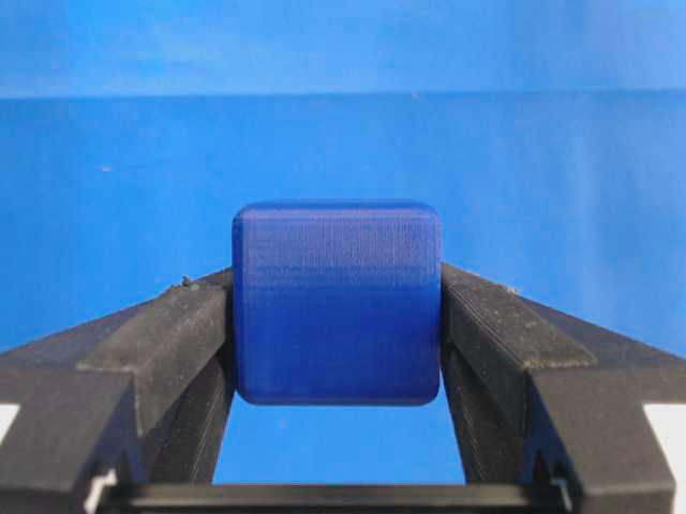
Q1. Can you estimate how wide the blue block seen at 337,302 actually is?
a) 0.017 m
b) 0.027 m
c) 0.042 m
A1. c) 0.042 m

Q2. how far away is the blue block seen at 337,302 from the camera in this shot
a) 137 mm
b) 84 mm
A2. a) 137 mm

